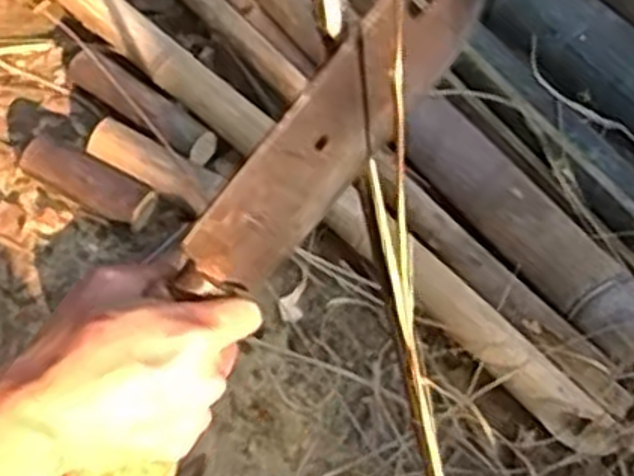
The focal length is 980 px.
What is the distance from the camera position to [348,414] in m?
1.24

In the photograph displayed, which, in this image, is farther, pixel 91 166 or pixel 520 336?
pixel 91 166

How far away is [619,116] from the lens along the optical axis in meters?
1.38

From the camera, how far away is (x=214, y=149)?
1.40m

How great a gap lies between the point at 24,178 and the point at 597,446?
85.7 centimetres

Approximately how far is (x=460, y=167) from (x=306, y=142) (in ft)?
2.74

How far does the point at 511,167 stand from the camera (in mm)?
1337

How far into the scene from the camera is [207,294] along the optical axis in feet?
1.63

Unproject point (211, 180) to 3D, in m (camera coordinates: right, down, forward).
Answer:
(-0.146, -0.081, 1.360)

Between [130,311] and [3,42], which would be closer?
[130,311]

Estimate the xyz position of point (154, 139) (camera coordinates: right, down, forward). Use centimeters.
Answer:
(-22.9, -13.9, 137.9)

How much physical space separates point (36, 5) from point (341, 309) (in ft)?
2.34

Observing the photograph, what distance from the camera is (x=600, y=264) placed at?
1253 millimetres

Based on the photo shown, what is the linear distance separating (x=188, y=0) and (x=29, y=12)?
265 mm

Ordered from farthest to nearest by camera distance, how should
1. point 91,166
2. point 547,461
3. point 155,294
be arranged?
1. point 91,166
2. point 547,461
3. point 155,294

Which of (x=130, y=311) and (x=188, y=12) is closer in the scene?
(x=130, y=311)

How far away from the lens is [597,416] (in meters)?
1.20

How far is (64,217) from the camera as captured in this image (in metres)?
1.36

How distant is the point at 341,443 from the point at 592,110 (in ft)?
1.95

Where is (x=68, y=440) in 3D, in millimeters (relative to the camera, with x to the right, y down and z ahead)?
(-116, 95, 460)

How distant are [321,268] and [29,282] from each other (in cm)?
39.4

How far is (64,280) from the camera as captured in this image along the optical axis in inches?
52.30

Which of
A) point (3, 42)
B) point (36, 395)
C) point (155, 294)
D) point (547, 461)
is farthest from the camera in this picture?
point (3, 42)
